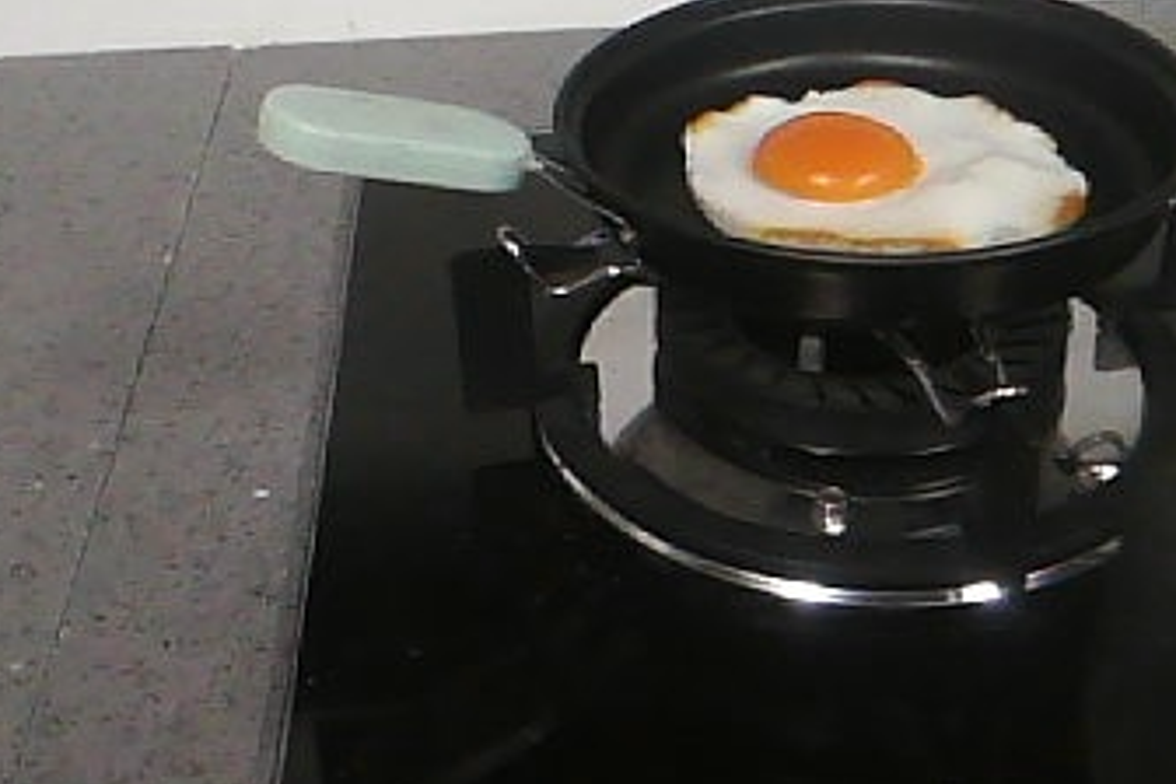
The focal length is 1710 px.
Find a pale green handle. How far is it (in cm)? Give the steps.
Location: (320, 127)
Edges: (262, 120), (529, 157)
Span in pixels = √((529 - 262)² + (157 - 120)²) = 270 px
Actual span ≈ 6.3 cm
Distance = focal length · actual span / span in pixels = 1710 · 6.3 / 270 = 39.9 cm
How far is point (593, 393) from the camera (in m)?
0.463
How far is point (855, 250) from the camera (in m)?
0.416
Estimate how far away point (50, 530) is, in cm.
45.6
